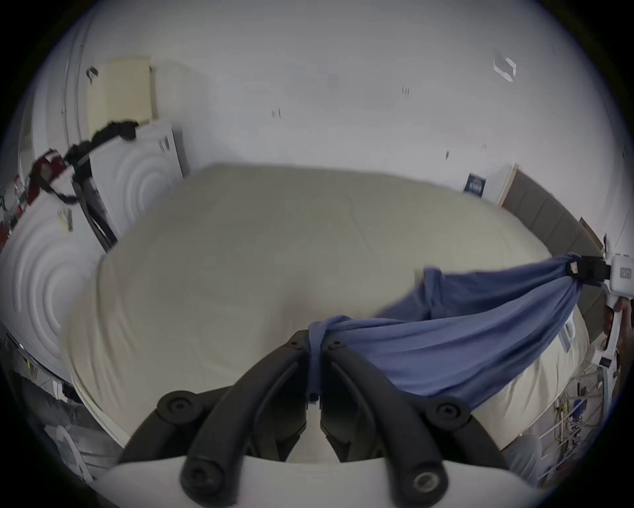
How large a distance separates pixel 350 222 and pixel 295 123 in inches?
26.31

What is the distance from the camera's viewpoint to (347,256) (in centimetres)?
41.0

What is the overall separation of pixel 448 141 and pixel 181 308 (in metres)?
1.32

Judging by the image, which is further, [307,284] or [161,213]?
[161,213]

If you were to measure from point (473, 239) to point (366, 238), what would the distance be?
0.42 metres

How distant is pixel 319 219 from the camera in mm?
511

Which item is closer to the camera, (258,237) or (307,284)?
(307,284)

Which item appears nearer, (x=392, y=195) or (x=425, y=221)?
(x=425, y=221)

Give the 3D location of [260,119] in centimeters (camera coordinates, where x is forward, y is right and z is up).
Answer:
(77.2, -29.6, 69.8)

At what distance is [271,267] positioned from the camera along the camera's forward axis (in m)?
0.38

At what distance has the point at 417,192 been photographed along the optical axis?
0.74m

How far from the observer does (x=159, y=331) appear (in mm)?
247

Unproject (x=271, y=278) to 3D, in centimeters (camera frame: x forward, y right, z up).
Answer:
(35.6, -8.9, -4.5)

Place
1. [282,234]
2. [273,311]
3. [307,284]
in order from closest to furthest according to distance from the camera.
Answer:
[273,311], [307,284], [282,234]

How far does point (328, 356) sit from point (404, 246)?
16.94 inches

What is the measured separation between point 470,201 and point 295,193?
94.1 cm

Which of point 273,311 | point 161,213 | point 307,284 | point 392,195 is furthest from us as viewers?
point 392,195

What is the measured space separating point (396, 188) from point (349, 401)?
826mm

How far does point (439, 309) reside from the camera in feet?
0.93

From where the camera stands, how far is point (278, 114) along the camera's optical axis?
2.492 ft

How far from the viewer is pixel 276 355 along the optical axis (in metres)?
0.08

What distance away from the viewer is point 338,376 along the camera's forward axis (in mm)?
72

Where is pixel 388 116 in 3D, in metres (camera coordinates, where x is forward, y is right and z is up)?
(0.728, 0.356, 0.691)
